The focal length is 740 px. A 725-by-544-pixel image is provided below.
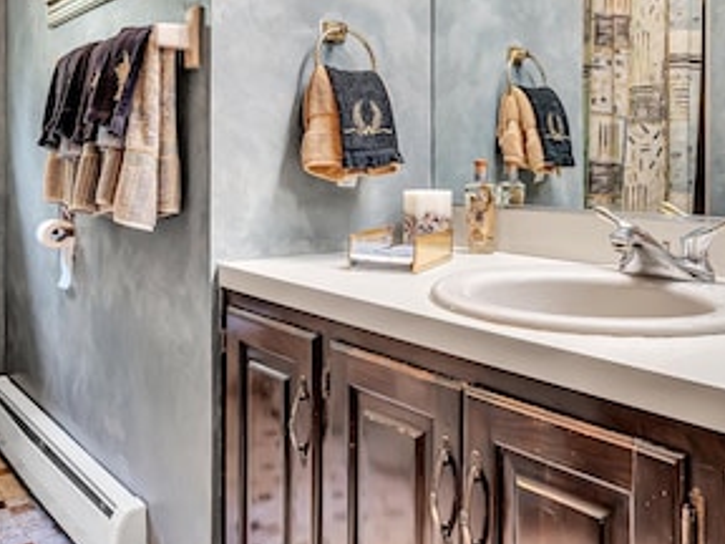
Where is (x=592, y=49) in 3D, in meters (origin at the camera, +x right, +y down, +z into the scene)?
(0.49, -0.47, 1.51)

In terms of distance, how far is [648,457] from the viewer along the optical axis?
81 cm

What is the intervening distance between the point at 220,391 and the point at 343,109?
64 cm

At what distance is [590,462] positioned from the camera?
2.85 feet

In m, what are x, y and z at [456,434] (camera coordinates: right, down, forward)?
(0.13, 0.21, 1.05)

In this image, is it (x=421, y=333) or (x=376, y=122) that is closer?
(x=421, y=333)

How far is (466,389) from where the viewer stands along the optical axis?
3.36 ft

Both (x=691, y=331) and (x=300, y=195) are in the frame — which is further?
(x=300, y=195)

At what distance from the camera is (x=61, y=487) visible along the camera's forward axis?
7.10ft

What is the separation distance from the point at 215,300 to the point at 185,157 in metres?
0.32

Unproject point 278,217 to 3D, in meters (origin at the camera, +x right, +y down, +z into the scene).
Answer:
(-0.18, -0.12, 1.63)

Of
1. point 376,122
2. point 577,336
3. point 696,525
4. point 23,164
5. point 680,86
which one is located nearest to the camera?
point 696,525

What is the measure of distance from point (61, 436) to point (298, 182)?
1189 millimetres

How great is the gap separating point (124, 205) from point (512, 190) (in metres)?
0.88

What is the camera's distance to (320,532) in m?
1.35

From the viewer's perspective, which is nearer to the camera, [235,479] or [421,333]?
[421,333]

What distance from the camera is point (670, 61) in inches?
53.5

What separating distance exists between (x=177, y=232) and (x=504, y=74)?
84 centimetres

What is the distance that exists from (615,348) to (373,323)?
0.41m

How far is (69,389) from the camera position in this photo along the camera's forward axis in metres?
2.34

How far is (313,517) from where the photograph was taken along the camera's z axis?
4.49ft

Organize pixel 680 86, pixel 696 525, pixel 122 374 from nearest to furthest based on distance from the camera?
pixel 696 525, pixel 680 86, pixel 122 374

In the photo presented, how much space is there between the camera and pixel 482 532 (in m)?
1.03
